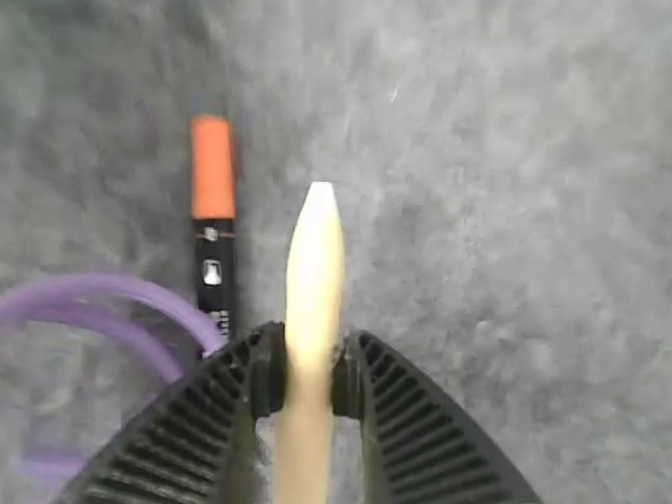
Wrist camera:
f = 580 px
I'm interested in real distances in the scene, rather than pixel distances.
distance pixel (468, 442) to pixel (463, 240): 3.1 in.
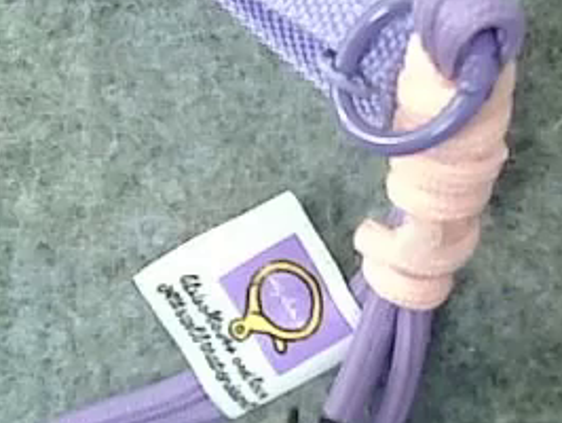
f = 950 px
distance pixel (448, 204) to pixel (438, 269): 0.5 in.
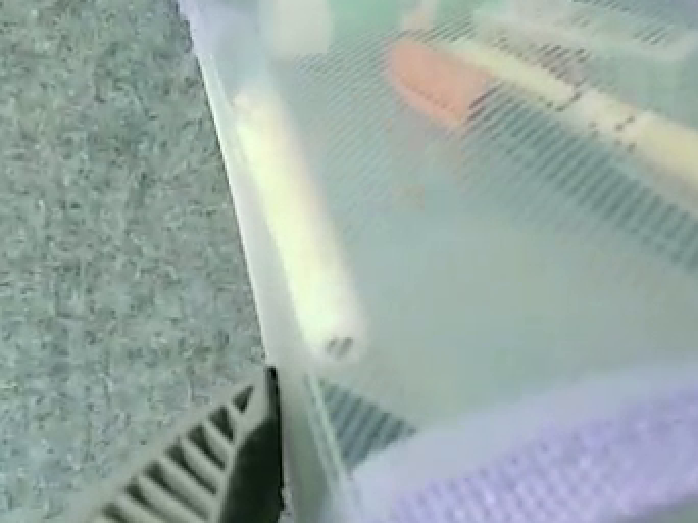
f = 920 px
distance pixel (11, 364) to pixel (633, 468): 8.8 in.
